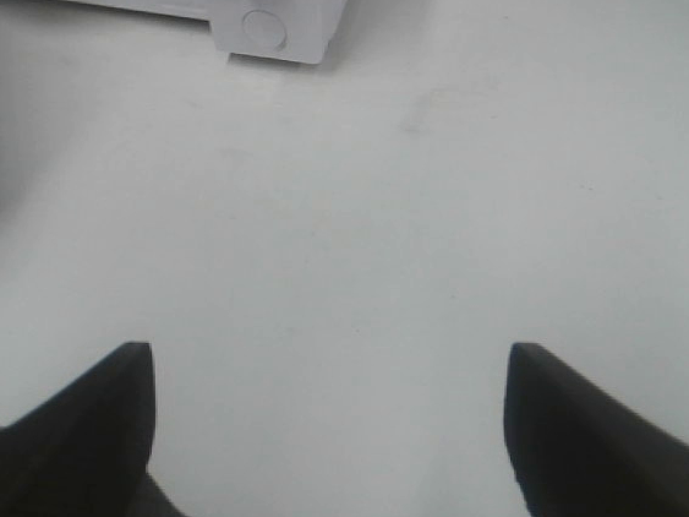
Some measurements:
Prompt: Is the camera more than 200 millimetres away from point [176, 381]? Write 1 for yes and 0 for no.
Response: 1

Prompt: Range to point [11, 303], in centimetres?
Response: approx. 40.3 centimetres

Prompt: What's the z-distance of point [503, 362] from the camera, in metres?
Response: approx. 0.379 metres

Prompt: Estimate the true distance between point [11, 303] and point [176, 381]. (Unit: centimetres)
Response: approx. 12.9 centimetres

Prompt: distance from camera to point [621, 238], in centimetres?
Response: approx. 42.4 centimetres

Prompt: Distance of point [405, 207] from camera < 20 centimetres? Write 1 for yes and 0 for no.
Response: 0

